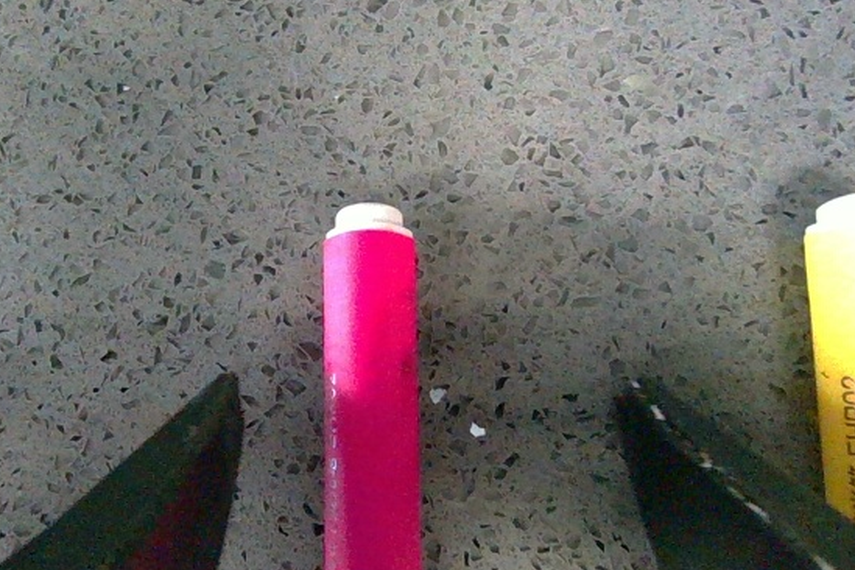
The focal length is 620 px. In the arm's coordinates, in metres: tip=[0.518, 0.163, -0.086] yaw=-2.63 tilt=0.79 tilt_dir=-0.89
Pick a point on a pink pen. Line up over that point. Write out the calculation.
Pink pen: at (371, 259)
Going straight down, the gripper lands at: (418, 394)
Error right in the picture ≈ -0.006 m
Error up in the picture ≈ 0.020 m
Picture right, in the arm's axes = (cos(yaw), sin(yaw)) = (cos(-2.63), sin(-2.63)) = (-0.872, -0.490)
Picture up, in the arm's axes = (-sin(yaw), cos(yaw)) = (0.490, -0.872)
Move = error right × picture right + error up × picture up = -0.006 × (-0.872, -0.490) + 0.020 × (0.490, -0.872) = (0.015, -0.015) m
Target = tip + move = (0.518, 0.163) + (0.015, -0.015) = (0.533, 0.148) m
Distance to move = √(0.015² + (-0.015)²) = 0.021 m
Lined up before the move (within 0.02 m)? 0.021 ≥ 0.02, so no
